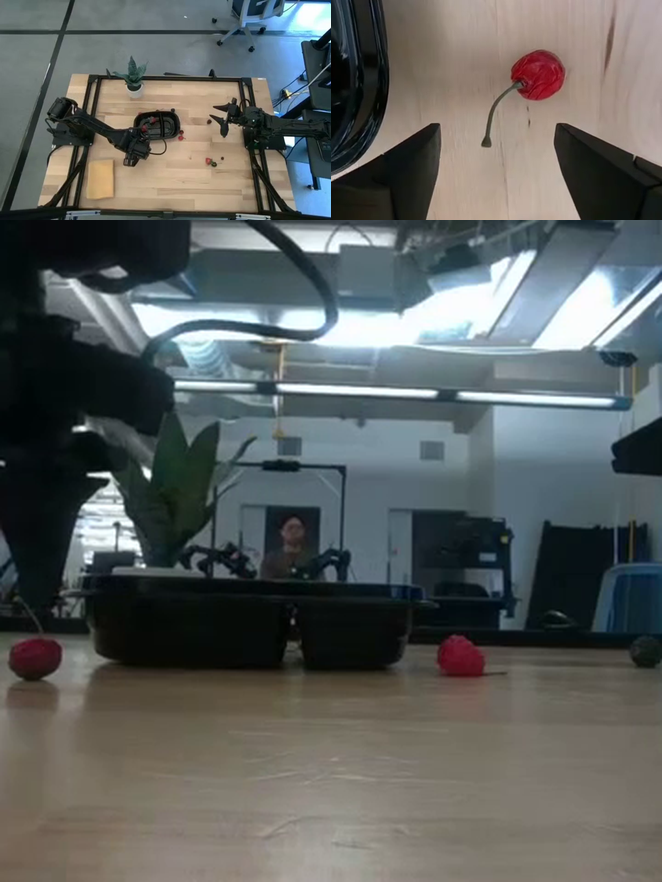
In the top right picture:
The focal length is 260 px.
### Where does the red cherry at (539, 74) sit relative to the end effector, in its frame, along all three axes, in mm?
right by 21 / up by 24 / forward by 12

